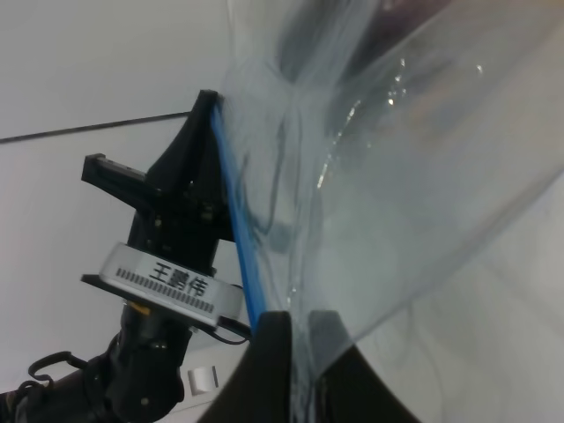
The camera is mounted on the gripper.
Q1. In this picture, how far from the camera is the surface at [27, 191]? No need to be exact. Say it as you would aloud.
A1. Fifty-six centimetres.

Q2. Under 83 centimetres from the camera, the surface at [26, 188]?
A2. Yes.

